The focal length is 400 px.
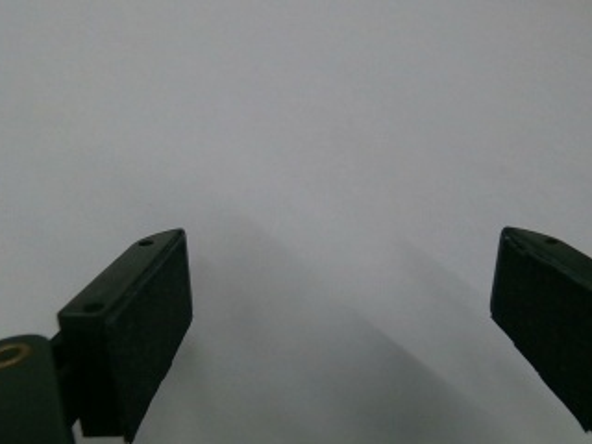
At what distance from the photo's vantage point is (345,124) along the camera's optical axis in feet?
0.551

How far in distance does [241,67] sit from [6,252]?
0.367 feet

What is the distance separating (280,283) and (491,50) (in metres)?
0.200

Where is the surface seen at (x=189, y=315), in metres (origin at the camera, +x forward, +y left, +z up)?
(0.113, 0.030, -0.026)

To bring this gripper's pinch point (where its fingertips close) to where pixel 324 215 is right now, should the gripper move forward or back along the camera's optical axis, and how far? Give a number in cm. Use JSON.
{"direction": "forward", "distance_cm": 2.9}

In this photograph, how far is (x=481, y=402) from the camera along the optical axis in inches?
4.58

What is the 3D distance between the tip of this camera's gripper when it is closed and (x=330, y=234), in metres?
0.025

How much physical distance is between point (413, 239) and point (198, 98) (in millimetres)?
98

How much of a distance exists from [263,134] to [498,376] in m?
0.116

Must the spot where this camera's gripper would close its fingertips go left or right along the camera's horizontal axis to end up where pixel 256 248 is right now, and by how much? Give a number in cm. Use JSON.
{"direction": "left", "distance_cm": 2.4}

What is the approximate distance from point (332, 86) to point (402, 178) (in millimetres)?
55

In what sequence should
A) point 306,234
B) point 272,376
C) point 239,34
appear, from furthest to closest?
point 239,34
point 306,234
point 272,376

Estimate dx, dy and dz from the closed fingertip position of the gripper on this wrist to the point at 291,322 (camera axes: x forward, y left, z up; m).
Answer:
(0.005, 0.013, -0.023)

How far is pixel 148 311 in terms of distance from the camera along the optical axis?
0.074 metres

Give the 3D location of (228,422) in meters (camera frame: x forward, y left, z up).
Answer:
(0.101, 0.017, -0.050)

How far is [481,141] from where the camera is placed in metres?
0.183

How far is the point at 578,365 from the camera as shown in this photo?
6.9 centimetres

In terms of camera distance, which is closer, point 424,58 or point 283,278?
point 283,278

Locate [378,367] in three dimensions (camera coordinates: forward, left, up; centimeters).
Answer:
(11.6, -2.4, -4.2)

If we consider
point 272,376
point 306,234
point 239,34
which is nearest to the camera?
point 272,376

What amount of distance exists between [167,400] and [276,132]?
100 millimetres

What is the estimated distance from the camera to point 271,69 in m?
0.177

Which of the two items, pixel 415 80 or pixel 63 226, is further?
pixel 415 80

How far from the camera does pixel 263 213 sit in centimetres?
13.6

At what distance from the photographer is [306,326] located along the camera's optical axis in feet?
0.386

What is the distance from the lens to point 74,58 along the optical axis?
155 mm

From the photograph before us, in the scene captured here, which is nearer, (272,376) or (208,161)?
(272,376)
